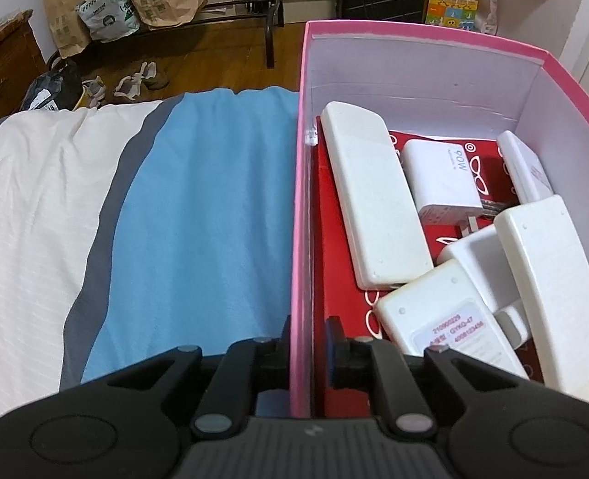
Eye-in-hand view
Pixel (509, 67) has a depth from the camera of 21.9 cm.
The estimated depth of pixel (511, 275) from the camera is 17.9 cm.
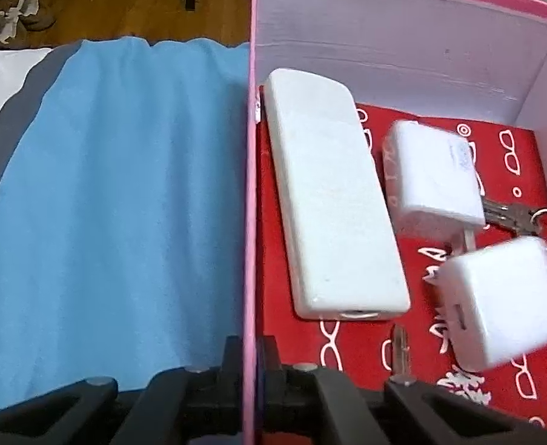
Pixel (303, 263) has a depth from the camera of 19.0 cm.
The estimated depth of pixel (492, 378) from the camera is 20.1 cm.
